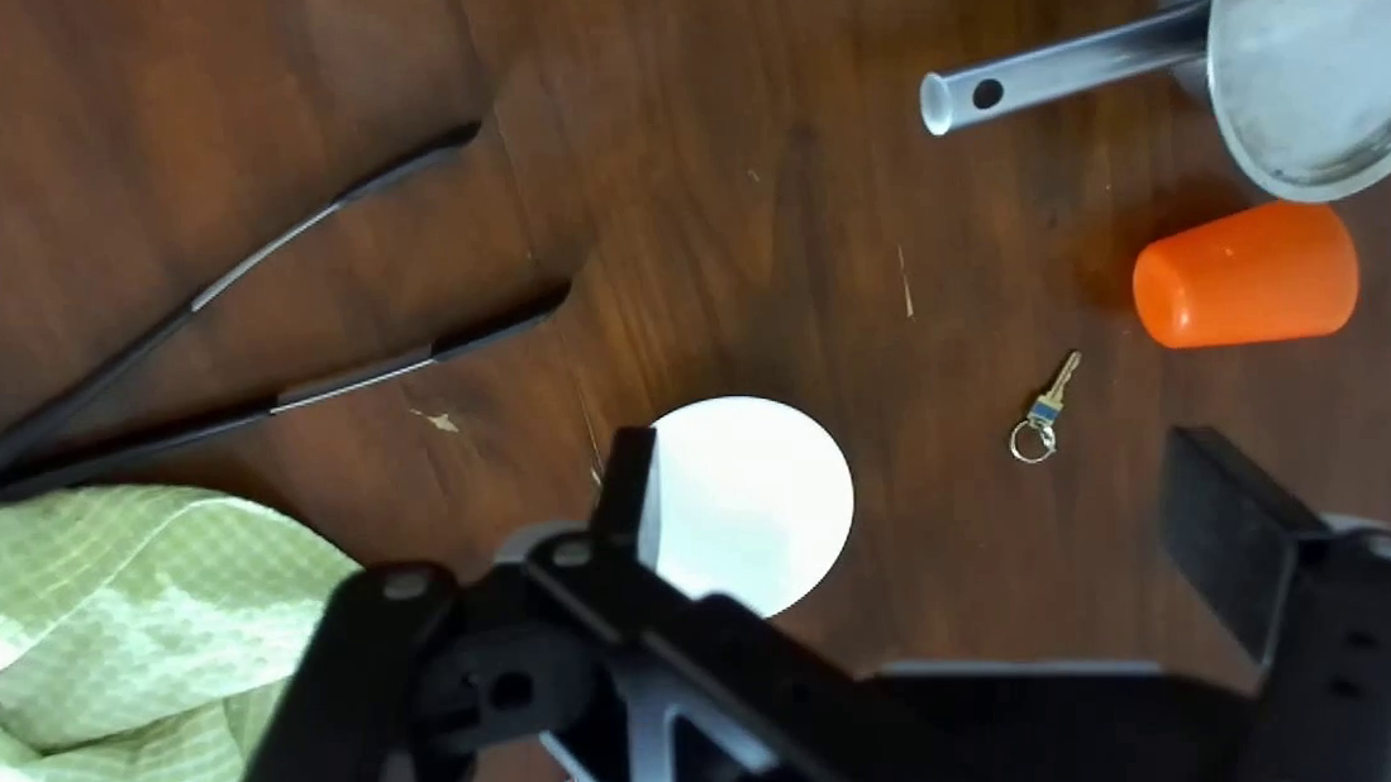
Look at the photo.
[request] Is the whole cup's width under 5 centimetres?
[reply] no
[request] Let me know the depth of the key.
[reply] around 54 centimetres
[request] Could you estimate how far the bowl is from the camera?
[reply] around 51 centimetres
